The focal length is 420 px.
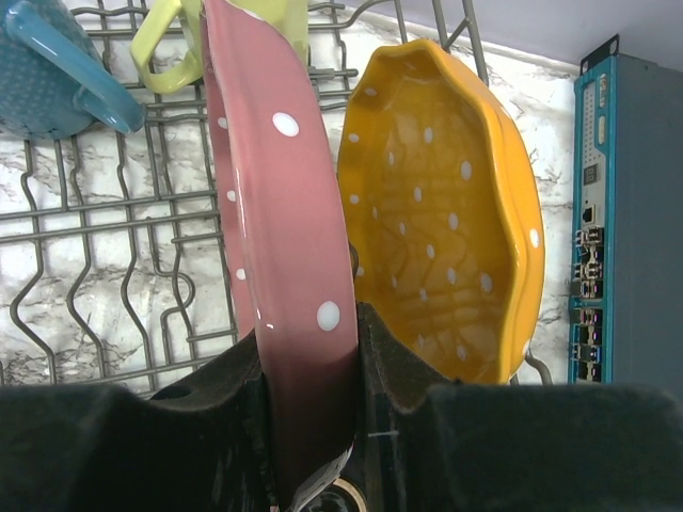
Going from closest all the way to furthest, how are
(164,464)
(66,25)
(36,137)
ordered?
(164,464), (66,25), (36,137)

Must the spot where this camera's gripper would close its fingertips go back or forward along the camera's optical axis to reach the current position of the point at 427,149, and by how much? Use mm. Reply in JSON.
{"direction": "forward", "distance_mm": 58}

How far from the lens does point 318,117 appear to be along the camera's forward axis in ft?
0.341

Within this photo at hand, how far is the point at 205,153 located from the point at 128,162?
5.4 cm

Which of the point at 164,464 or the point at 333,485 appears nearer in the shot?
the point at 164,464

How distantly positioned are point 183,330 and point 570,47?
16.07 inches

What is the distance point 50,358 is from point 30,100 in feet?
0.522

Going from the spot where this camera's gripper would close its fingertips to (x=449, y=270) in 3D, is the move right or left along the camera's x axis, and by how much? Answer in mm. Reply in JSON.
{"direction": "right", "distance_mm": 56}

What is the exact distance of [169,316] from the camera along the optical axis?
0.957 feet

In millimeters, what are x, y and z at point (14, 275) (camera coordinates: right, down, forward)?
(-218, 11, 272)

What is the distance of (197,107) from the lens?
309mm

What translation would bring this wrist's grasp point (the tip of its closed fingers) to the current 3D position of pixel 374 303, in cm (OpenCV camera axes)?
(2.7, 1.3, 15.6)

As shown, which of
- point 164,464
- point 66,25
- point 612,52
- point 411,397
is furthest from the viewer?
point 612,52

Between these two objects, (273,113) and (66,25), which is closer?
(273,113)

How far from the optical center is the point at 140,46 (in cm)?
24.2

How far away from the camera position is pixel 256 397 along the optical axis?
0.262ft

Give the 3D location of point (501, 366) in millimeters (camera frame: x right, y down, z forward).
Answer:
(57, 39, 151)

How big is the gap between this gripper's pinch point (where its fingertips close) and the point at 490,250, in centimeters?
6.9

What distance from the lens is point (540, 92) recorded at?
38.2cm

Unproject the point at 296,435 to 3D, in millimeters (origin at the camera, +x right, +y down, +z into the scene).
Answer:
(-11, 42, 98)

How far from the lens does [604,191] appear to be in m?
0.345

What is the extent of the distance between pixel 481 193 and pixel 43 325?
0.285m

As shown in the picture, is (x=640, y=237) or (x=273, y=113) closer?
(x=273, y=113)

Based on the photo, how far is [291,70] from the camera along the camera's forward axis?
105 millimetres

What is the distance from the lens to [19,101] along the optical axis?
23.3cm

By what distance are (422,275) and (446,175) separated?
62 mm

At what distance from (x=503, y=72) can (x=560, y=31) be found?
5.4 cm
